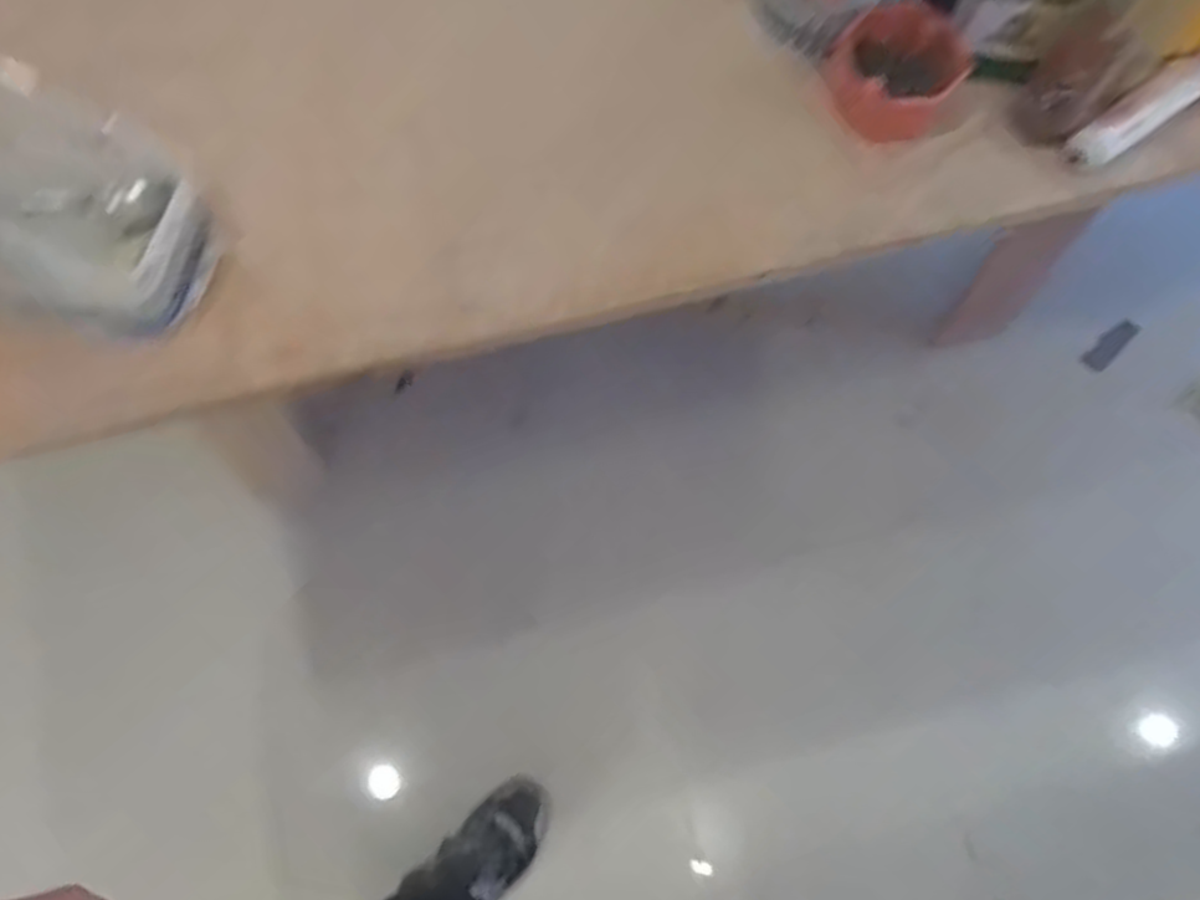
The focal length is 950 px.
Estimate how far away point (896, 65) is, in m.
0.78
